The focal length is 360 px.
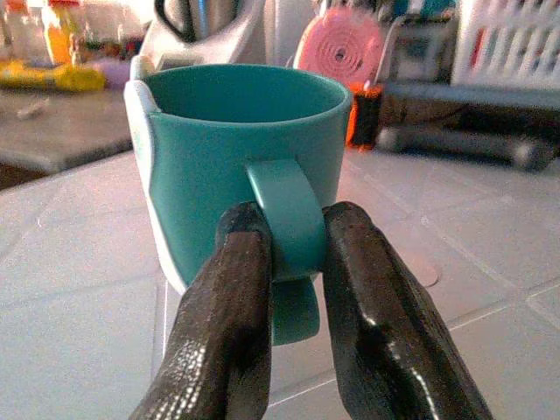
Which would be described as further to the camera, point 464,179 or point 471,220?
point 464,179

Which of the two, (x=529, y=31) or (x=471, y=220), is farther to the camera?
(x=529, y=31)

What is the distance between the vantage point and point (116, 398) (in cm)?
13.8

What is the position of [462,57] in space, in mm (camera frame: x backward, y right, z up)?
(-476, 250, 199)

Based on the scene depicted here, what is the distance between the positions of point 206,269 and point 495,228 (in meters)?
0.28

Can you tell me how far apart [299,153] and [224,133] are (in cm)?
2.4

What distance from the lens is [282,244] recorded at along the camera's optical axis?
8.4 cm

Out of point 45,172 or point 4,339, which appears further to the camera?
point 45,172

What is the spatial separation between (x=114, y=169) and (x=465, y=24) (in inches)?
19.03

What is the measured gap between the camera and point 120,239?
252mm

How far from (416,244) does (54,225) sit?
275 mm

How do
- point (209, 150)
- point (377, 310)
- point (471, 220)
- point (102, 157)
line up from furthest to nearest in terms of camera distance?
point (102, 157), point (471, 220), point (209, 150), point (377, 310)

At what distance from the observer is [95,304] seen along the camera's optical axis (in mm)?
188

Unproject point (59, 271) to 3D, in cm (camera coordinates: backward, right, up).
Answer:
(-21.5, -13.6, -4.2)

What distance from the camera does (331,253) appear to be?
8.1cm

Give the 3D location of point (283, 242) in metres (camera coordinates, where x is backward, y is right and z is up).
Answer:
(-0.084, 0.001, -0.009)

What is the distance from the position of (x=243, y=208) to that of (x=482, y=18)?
20.04 inches

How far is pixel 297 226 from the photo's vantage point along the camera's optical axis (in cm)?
8.6

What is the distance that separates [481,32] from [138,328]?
524 millimetres

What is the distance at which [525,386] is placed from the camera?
15.0 centimetres

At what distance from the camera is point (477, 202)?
0.33m

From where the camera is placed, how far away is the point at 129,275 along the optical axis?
0.21 meters

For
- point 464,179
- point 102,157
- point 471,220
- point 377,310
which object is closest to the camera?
point 377,310
